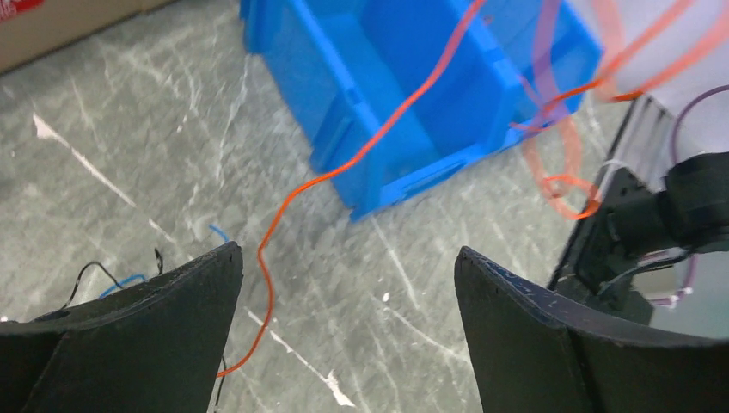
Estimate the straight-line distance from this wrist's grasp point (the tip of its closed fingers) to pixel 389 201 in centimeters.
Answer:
14.9

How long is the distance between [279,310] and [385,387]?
106mm

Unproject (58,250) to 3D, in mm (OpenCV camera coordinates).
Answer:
(-210, 29, 253)

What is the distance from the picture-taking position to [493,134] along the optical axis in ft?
1.094

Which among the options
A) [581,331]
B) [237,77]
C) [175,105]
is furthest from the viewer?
[237,77]

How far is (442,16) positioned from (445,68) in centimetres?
4.4

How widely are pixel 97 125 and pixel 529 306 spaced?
332 millimetres

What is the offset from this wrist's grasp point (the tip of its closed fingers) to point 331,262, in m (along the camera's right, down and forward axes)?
(-0.021, 0.029, 0.169)

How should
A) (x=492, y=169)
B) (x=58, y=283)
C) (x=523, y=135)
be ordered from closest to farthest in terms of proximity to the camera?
(x=58, y=283)
(x=523, y=135)
(x=492, y=169)

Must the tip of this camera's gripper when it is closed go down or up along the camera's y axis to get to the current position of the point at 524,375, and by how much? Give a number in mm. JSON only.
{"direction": "down", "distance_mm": 20}

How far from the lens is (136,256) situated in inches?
10.56

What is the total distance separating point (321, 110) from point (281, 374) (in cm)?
20.4

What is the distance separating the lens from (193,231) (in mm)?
288

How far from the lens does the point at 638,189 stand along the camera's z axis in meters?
0.491

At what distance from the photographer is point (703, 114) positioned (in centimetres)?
57.5

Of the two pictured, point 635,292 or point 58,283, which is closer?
point 58,283

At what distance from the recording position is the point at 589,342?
6.1cm

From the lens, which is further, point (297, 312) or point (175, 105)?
point (175, 105)

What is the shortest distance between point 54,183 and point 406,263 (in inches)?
11.13

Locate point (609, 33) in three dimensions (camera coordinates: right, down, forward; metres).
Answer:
(0.379, -0.268, 0.564)

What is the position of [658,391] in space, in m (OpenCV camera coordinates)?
(0.040, 0.025, 0.050)

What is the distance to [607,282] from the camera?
0.410m

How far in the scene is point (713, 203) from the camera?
1.098 feet

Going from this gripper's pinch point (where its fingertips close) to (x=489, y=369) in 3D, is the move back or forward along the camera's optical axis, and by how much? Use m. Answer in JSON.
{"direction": "back", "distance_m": 0.043}

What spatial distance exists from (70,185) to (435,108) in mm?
318

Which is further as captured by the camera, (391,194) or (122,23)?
(122,23)

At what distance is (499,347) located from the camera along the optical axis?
99 millimetres
